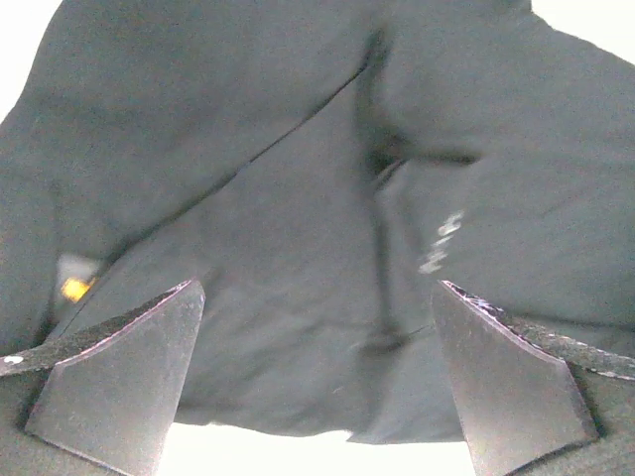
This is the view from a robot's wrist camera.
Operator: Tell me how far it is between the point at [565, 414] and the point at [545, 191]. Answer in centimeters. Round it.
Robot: roughly 27 cm
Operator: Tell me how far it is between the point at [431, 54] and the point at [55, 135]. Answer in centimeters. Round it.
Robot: roughly 23 cm
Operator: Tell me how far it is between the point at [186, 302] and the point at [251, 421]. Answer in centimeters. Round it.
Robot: roughly 20 cm
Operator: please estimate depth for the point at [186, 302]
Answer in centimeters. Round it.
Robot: roughly 13 cm
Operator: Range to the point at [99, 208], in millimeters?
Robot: roughly 227 mm
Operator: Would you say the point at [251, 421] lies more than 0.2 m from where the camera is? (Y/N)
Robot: Y
